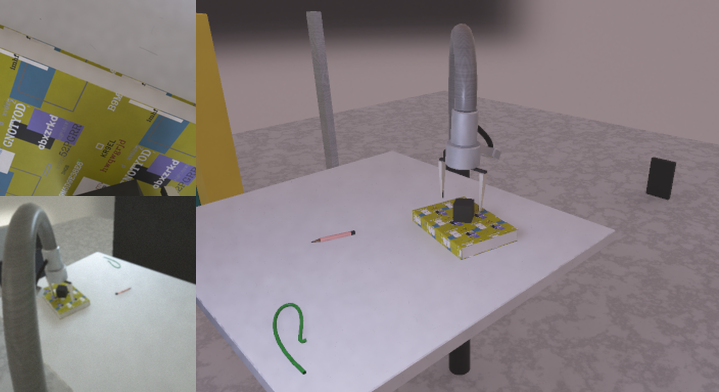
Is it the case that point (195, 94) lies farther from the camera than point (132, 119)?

Yes.

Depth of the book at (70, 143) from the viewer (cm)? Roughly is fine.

13 cm.

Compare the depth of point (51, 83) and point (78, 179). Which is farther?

Point (78, 179).

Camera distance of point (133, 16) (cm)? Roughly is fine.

14 cm.

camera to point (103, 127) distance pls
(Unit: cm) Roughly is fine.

13 cm.

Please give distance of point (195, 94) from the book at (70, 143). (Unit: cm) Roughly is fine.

8 cm.

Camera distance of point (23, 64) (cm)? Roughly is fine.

11 cm.

